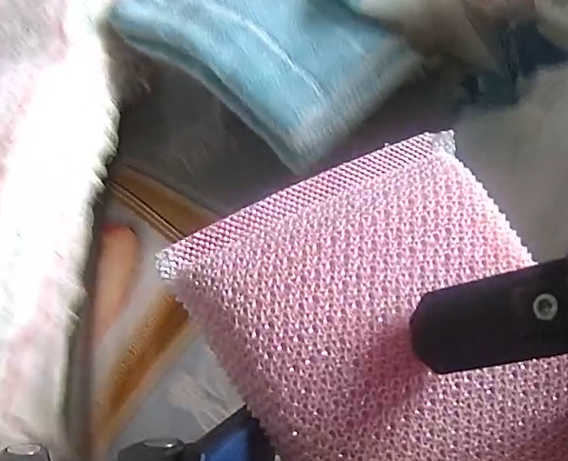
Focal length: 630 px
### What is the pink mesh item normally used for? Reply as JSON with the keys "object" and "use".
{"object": "pink scrubbing sponge", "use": "scrubbing dishes and surfaces clean"}

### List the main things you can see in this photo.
Pink scrubbing pad, blue cloth, fluffy whitish fabric, black gripper parts

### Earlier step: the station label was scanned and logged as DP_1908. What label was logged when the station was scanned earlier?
DP_1908

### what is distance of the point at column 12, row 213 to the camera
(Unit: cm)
21.7

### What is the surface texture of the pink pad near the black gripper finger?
Shiny, woven mesh

